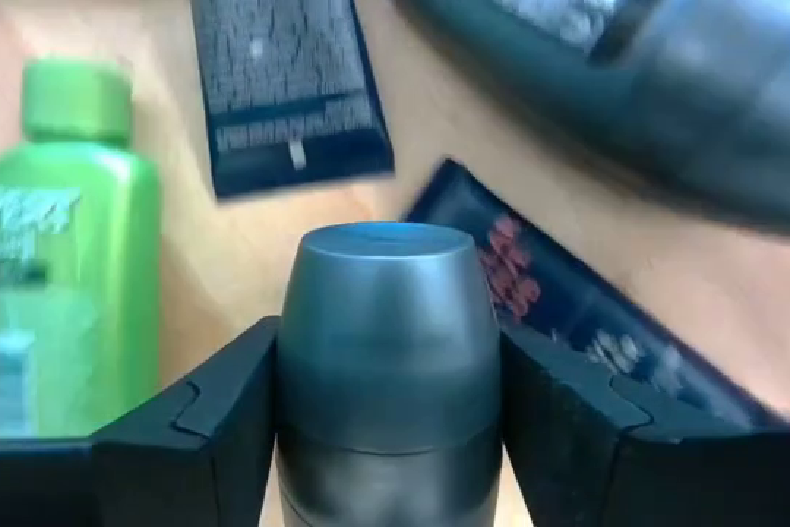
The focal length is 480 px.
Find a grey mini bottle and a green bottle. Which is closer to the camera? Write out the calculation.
Grey mini bottle: at (389, 447), depth ~ 7.5 cm
Green bottle: at (75, 189), depth ~ 10.1 cm
Depths: 7.5 < 10.1
Closer to the camera: grey mini bottle
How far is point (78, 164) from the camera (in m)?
0.101
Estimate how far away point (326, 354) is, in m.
0.078
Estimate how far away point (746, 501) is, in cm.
4.8
